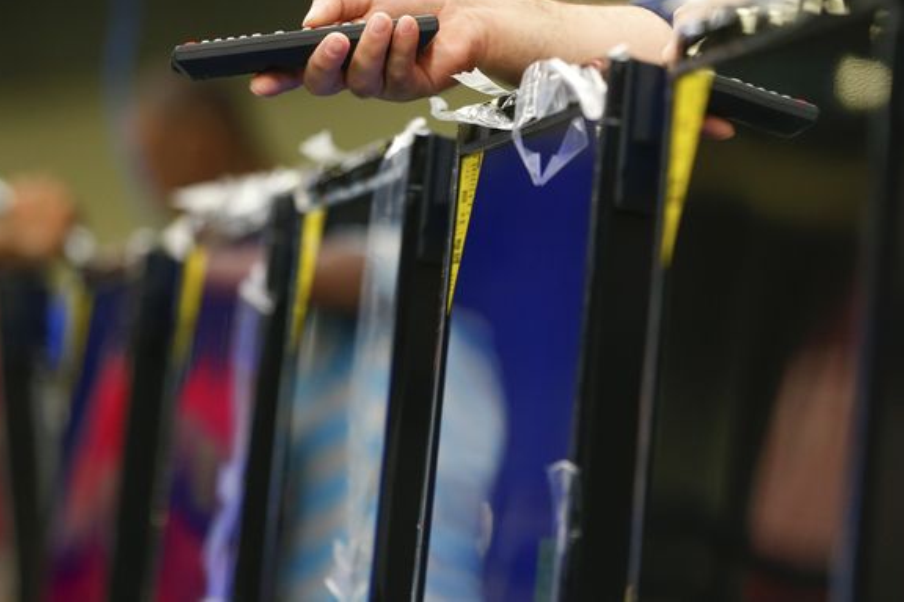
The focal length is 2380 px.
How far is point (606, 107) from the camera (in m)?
1.39
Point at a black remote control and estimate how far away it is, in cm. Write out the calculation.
Pixel: (269, 50)
Endpoints: (171, 66), (435, 25)
Span in pixels = sqrt((435 - 171)^2 + (66 - 25)^2) = 267 px
Real span: about 17.3 cm
Distance = focal length * real span / span in pixels = 2380 * 17.3 / 267 = 154.2 cm
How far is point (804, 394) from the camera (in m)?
1.26
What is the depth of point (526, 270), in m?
1.50
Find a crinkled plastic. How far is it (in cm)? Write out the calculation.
Pixel: (551, 101)
Endpoints: (532, 182), (572, 65)
Span in pixels = sqrt((572 - 532)^2 + (182 - 65)^2) = 124 px
Real span: about 7.7 cm
Distance = focal length * real span / span in pixels = 2380 * 7.7 / 124 = 147.8 cm
